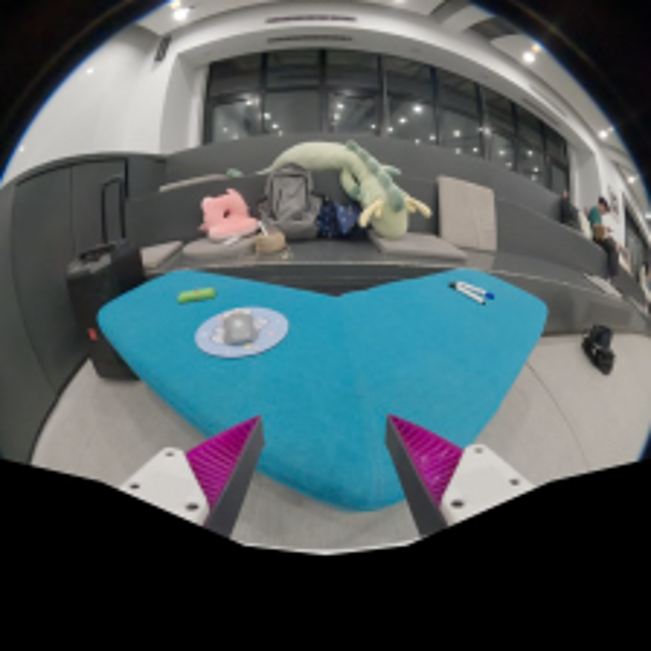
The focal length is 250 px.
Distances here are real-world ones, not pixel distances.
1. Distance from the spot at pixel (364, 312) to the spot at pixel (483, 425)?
0.373 meters
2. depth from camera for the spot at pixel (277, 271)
0.985 meters
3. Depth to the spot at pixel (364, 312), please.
0.600 meters
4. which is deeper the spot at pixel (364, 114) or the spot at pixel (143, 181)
The spot at pixel (364, 114)
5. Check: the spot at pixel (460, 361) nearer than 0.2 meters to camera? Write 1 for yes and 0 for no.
0
